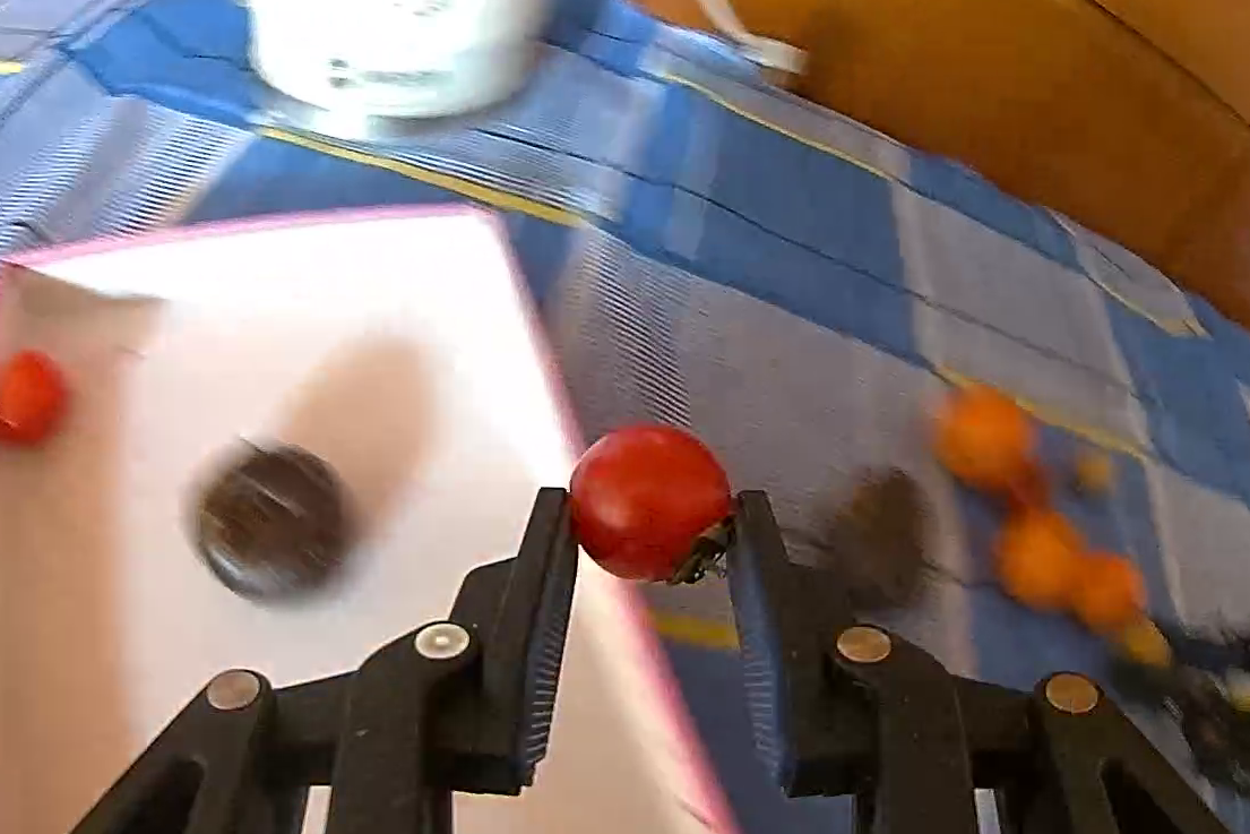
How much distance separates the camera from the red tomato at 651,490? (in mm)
110 mm
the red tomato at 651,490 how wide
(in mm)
26 mm
